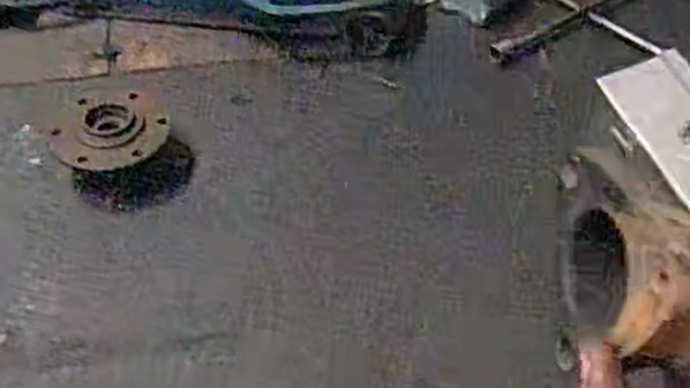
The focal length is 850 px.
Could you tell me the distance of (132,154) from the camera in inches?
44.62

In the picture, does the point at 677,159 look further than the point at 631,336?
Yes

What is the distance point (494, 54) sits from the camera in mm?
1363

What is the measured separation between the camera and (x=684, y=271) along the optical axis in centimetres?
26.6

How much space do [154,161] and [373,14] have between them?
0.488 metres

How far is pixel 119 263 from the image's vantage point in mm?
1064

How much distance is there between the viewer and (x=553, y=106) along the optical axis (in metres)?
1.416

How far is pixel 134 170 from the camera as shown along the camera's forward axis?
1.126m

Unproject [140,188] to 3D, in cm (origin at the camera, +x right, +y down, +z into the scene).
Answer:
(-27.5, -0.7, 112.3)

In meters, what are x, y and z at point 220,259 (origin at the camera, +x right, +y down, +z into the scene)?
(-0.170, 0.088, 1.149)

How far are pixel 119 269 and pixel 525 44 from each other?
746 mm

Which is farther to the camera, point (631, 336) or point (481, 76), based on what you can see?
point (481, 76)

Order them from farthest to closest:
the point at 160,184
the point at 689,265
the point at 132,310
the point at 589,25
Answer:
the point at 589,25 > the point at 160,184 > the point at 132,310 > the point at 689,265

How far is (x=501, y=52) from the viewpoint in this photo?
1.365 meters

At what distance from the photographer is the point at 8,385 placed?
3.015ft

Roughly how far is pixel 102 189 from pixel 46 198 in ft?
0.246

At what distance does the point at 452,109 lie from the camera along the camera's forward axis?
4.656ft

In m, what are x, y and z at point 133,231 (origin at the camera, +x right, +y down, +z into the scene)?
(-0.278, 0.049, 1.098)

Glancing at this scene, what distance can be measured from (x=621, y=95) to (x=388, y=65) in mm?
438

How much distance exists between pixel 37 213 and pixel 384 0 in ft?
2.216

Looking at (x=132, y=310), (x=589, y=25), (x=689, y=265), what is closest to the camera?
(x=689, y=265)

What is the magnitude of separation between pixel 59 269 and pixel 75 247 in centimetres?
3.3

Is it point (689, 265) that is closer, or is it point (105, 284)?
point (689, 265)
